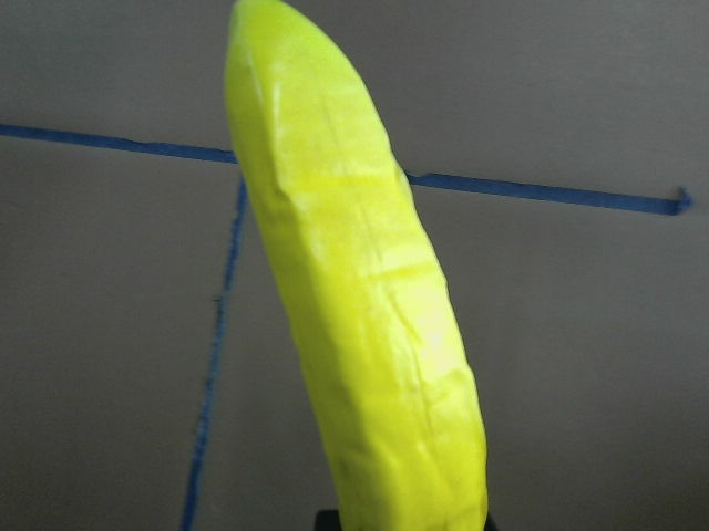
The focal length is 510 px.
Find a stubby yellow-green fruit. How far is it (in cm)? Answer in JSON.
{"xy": [390, 382], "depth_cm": 11.1}
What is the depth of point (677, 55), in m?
0.338
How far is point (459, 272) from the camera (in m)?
0.358
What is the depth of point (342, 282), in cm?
11.3
